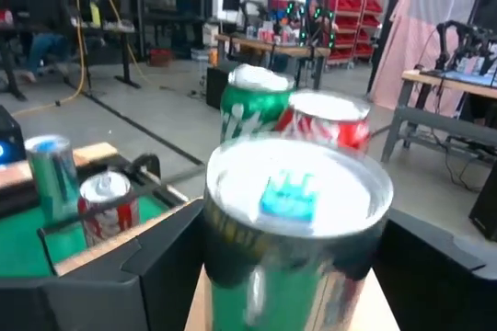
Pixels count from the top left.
Query: Is the pointing axis of your fingers within 0.53 in of the green can at 259,90? Return a boolean.
Result: False
Query: Is the pointing axis of your fingers within 1.9 in of the red Coca-Cola can at 324,116? Return a boolean.
Result: True
Query: how far ahead of the gripper tips is the green can at 259,90 along its axis
Use inches.
Result: 5.4 in
Query: If we only count the gripper's forward direction, how far is the red Coca-Cola can at 324,116 from the fingertips? Use inches.
Result: 3.3 in
